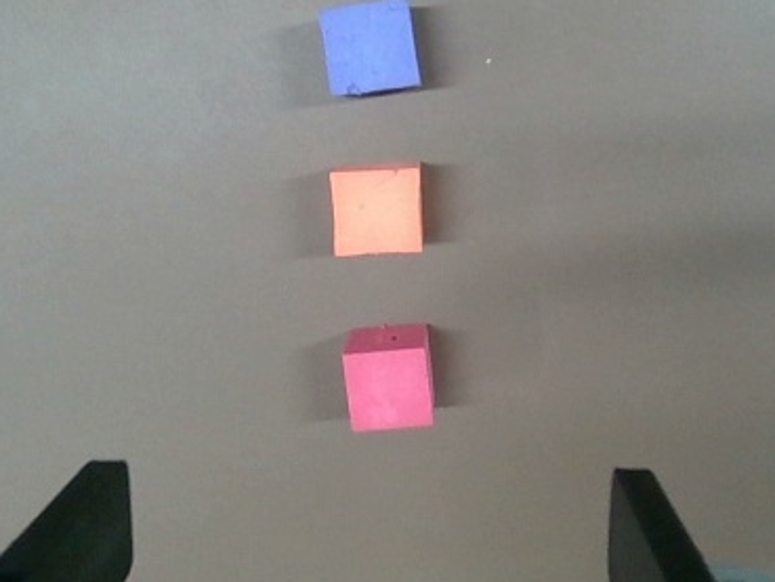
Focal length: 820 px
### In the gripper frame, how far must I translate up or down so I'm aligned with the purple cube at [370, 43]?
Up: 13.8 cm.

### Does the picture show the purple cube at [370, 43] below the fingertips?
No.

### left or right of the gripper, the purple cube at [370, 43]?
Left.

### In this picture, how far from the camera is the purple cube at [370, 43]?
55.1 cm.

